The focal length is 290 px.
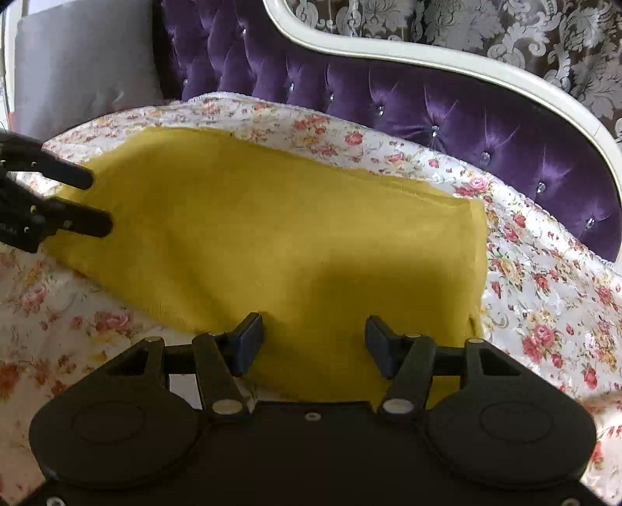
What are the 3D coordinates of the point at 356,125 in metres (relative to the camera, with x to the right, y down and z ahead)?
(0.063, -0.193, 0.396)

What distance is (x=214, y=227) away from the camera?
0.20m

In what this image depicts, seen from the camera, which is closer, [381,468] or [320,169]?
[381,468]

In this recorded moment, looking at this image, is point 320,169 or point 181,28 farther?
point 181,28

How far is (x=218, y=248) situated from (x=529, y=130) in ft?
1.36

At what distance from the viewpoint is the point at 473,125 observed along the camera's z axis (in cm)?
34.1

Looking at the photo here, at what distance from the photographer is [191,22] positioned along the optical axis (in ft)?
1.56

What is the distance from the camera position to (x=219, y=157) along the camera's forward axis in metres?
0.27

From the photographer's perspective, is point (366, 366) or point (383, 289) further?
point (383, 289)

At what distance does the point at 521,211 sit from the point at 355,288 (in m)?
0.28

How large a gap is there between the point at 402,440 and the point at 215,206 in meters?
0.21

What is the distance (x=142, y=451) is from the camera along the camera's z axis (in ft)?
0.12

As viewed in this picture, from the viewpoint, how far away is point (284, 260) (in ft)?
0.62

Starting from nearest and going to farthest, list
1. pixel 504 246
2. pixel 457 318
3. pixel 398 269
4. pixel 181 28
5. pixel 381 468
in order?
pixel 381 468
pixel 457 318
pixel 398 269
pixel 504 246
pixel 181 28

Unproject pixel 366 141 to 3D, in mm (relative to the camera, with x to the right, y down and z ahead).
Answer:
(72, -158, 377)

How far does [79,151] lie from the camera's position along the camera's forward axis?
12.43 inches

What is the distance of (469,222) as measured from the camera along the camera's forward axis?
0.745 ft

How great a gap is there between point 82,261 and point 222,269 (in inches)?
4.58

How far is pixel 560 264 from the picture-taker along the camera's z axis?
26.0 cm

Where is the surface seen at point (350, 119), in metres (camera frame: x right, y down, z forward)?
(0.062, -0.233, 0.457)

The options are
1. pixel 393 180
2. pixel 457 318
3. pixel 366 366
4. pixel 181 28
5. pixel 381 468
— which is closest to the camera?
pixel 381 468

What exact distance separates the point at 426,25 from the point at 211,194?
0.48 m

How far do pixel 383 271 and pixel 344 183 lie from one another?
0.379 feet
